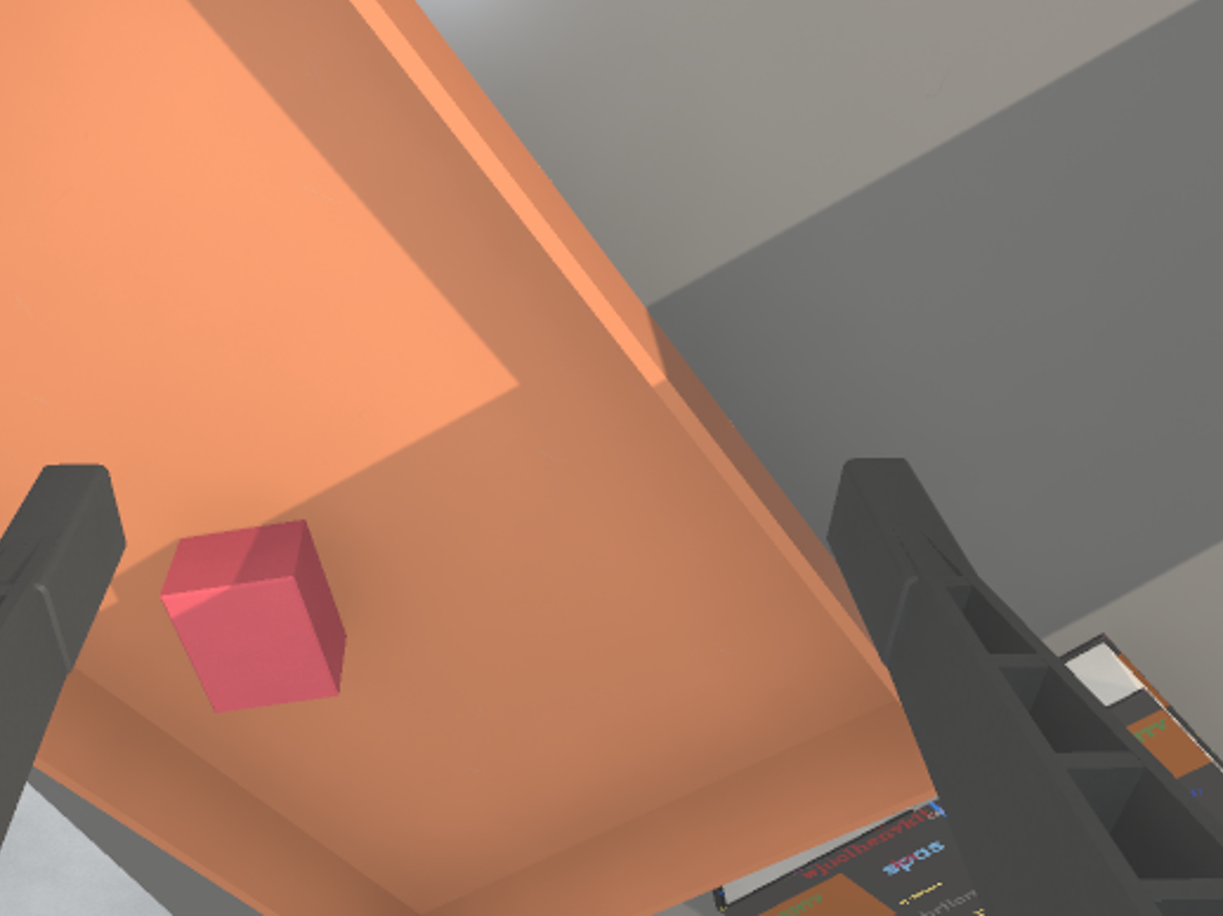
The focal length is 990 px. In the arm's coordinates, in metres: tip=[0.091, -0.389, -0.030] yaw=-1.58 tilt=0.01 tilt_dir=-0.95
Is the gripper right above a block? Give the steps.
Block: at (256, 617)
Going straight down, the gripper lands at: (473, 331)
Offset right in the image ~ -0.047 m
Offset up in the image ~ -0.058 m
Image right, in the arm's axes = (cos(yaw), sin(yaw)) = (cos(-1.58), sin(-1.58)) = (-0.009, -1.000)
Image up, in the arm's axes = (-sin(yaw), cos(yaw)) = (1.000, -0.009)
Move = offset right * image right + offset up * image up = -0.047 * (-0.009, -1.000) + (-0.058) * (1.000, -0.009) = (-0.058, 0.048) m
Target = tip + move = (0.091, -0.389) + (-0.058, 0.048) = (0.033, -0.341) m
Distance to move = sqrt((-0.058)**2 + 0.048**2) = 0.075 m
Lined up (within 0.02 m)? 0.075 >= 0.02, so no
